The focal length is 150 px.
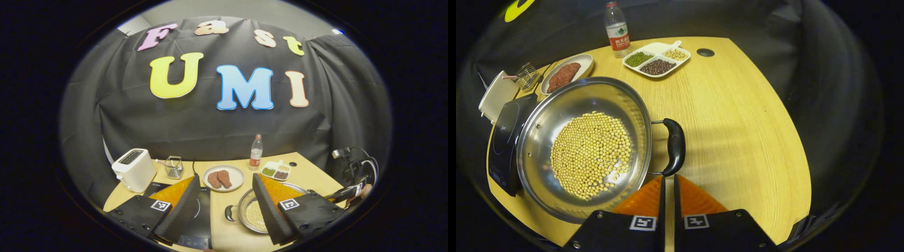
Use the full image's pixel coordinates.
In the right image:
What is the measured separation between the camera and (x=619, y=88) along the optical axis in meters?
0.205

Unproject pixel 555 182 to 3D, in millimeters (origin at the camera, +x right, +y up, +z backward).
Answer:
(-217, -121, -161)

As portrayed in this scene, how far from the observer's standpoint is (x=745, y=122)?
250mm

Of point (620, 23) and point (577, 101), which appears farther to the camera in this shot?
point (620, 23)

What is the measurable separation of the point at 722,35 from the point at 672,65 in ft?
1.095

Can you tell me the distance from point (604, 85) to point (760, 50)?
2.006ft

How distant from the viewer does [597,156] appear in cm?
20.0

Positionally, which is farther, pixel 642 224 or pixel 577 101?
pixel 577 101

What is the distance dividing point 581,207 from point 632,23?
602mm

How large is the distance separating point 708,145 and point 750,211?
0.151m

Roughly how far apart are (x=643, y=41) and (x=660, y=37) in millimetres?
67

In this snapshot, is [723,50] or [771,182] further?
[723,50]

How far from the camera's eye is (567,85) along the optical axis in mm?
202

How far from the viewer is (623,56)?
1.207ft

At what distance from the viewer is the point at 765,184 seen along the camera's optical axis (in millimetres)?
187

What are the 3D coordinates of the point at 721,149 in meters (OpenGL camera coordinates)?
(0.068, -0.044, -0.223)

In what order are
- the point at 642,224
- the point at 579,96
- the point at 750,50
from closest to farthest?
1. the point at 642,224
2. the point at 579,96
3. the point at 750,50

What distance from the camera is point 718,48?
0.400 metres

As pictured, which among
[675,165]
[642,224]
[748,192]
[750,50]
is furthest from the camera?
[750,50]

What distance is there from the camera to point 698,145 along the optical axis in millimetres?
227

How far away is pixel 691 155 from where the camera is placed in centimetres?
21.8

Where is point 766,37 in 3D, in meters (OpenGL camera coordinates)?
(0.374, 0.404, -0.393)

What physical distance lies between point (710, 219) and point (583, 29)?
660 mm
